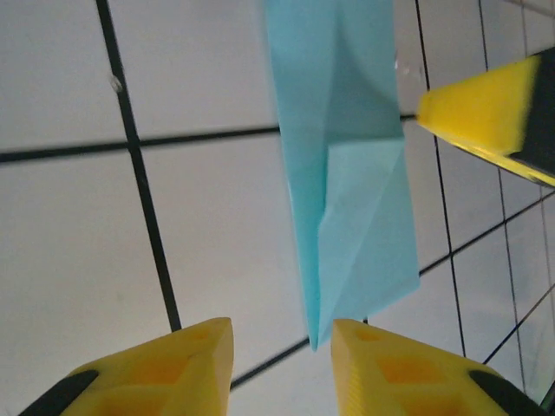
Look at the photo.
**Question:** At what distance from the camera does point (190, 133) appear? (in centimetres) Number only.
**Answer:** 13.1

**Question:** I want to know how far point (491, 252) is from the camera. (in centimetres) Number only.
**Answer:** 28.5

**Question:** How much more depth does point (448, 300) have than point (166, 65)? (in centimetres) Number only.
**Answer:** 11.7

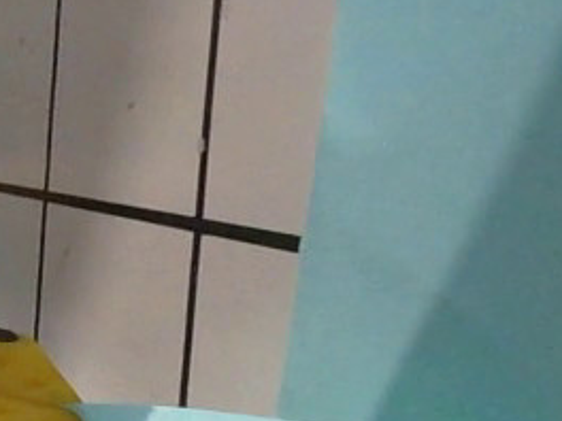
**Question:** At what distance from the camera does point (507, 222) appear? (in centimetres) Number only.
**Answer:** 14.5

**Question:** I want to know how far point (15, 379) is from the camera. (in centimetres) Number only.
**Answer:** 15.1

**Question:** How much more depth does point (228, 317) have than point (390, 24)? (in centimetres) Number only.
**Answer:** 3.8

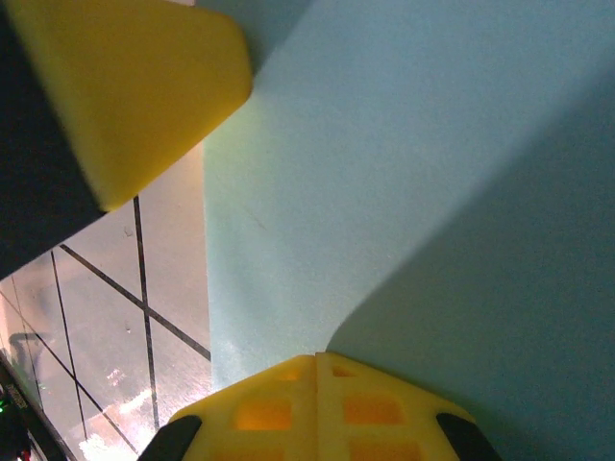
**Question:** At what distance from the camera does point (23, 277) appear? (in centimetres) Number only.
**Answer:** 26.3

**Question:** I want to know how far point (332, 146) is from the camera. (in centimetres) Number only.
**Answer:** 7.6

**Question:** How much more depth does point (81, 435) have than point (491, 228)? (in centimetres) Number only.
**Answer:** 20.8

